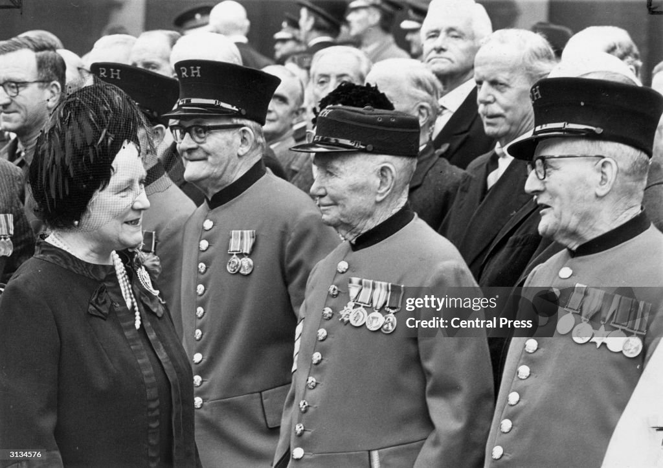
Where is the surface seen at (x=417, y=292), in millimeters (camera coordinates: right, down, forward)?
(322, 221, 4133)

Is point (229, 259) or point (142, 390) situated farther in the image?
point (229, 259)

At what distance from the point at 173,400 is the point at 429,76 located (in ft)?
10.4

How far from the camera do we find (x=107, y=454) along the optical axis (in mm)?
3480

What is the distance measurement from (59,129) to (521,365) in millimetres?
1776

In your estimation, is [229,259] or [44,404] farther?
[229,259]

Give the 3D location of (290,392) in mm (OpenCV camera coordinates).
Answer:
(-166, 642, 4457)

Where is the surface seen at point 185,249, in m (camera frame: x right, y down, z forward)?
(-0.72, 0.08, 5.45)

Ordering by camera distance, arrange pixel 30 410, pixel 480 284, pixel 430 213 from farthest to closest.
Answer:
1. pixel 430 213
2. pixel 480 284
3. pixel 30 410

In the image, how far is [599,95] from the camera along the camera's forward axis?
3.91 meters

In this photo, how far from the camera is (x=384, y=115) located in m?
4.39

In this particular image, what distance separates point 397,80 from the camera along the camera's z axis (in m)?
6.18

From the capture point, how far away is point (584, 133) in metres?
3.84

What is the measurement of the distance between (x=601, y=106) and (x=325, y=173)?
3.74 ft

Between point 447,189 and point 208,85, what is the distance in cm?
138

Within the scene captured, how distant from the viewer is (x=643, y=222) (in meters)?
3.80

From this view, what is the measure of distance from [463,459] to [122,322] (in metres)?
1.32

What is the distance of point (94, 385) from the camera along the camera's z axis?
3.45 metres

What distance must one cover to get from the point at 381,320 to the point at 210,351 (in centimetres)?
120

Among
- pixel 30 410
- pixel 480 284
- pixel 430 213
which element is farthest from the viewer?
pixel 430 213

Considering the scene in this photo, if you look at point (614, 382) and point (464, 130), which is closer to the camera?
point (614, 382)

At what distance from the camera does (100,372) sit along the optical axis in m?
3.48

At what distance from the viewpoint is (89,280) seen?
11.9ft
